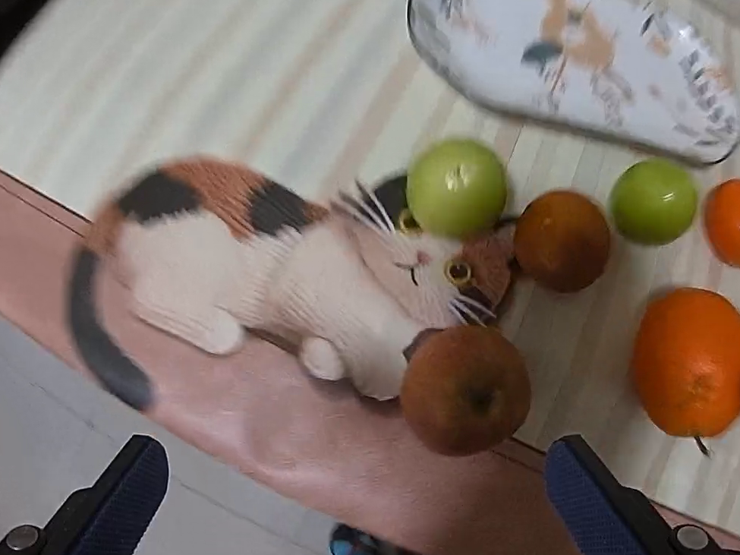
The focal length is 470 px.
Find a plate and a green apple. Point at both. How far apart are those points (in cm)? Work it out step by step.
Plate: pixel (538, 42), depth ~ 26.9 cm
Green apple: pixel (458, 179), depth ~ 20.6 cm
Offset in the image plane ~ 14.7 cm
Depth offset = 26.9 - 20.6 = 6.3 cm
Straight-line distance = sqrt(offset in the image plane**2 + depth offset**2) = sqrt(14.7**2 + 6.3**2) = 16.0 cm
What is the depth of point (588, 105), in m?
0.259
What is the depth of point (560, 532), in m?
0.217
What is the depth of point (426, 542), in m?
0.220
